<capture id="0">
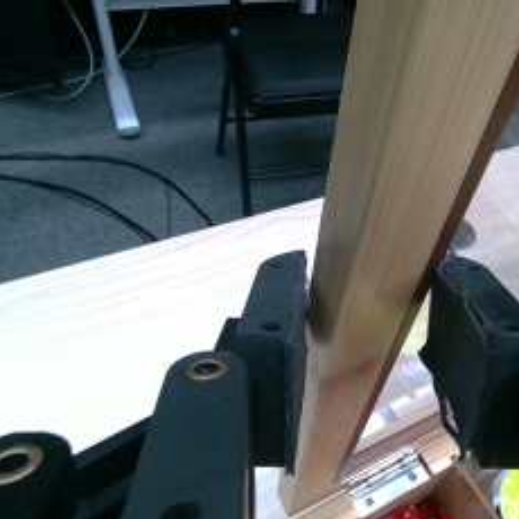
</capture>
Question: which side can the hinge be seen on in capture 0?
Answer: Right

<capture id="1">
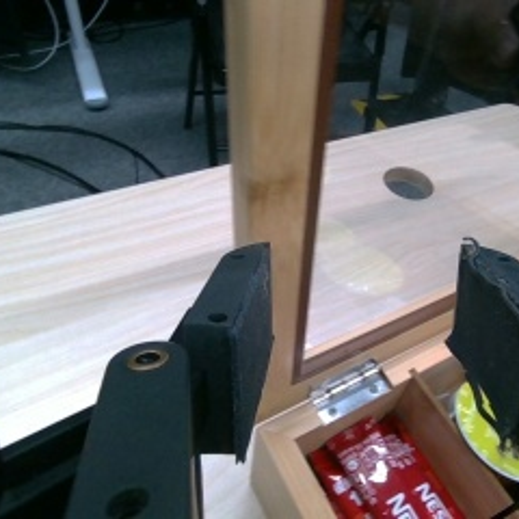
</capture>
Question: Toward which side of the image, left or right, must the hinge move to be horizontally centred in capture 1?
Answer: Left

